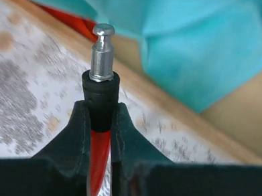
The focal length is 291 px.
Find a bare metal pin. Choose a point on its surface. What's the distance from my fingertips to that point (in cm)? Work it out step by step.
Where the fingertips would meet: pixel (103, 109), depth ≈ 14.9 cm
Bare metal pin: pixel (102, 52), depth ≈ 11.7 cm
Forward = object depth − fingertip depth = 11.7 − 14.9 = -3.2 cm
Right of the fingertips ≈ 0.0 cm
Down from the fingertips ≈ -2.7 cm
Straight-line distance = √(forward² + right² + down²) = √((-3.2)² + 0.0² + (-2.7)²) = 4.2 cm
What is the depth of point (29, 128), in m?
0.372
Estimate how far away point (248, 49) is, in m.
0.337
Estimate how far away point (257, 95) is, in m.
0.341
